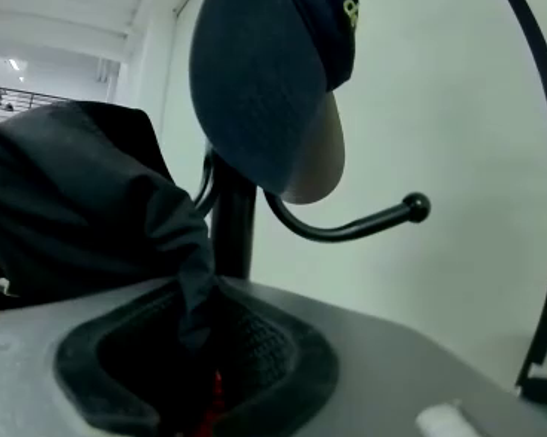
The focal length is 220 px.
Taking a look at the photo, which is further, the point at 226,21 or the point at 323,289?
the point at 323,289

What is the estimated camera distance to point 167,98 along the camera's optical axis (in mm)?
1344

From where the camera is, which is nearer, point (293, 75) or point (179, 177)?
point (293, 75)

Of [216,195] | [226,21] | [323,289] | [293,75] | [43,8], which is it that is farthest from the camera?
[43,8]

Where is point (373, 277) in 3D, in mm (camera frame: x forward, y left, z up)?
(458, -198, -117)

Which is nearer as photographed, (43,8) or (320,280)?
(320,280)

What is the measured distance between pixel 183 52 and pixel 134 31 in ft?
4.110

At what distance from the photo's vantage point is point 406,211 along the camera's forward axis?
15.9cm

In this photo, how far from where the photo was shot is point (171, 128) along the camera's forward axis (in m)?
1.258

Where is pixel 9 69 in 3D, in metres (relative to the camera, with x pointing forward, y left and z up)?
(1.995, 5.838, 3.159)

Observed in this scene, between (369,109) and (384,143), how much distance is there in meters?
0.080

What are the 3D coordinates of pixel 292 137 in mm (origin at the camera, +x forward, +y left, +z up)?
(115, -11, 41)

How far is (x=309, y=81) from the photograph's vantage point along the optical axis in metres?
0.105

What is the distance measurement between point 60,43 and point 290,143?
321.9cm

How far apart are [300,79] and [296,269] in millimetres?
521

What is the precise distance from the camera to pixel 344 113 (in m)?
0.483

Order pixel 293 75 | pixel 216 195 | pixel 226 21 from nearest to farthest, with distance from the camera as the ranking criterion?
1. pixel 226 21
2. pixel 293 75
3. pixel 216 195

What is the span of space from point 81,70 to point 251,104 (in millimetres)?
6281

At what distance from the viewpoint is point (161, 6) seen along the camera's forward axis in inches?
46.51

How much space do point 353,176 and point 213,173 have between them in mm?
415

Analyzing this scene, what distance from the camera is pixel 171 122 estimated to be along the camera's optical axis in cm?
126.3

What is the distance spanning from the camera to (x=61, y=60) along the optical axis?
272.2 centimetres

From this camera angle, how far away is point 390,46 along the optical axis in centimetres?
38.7
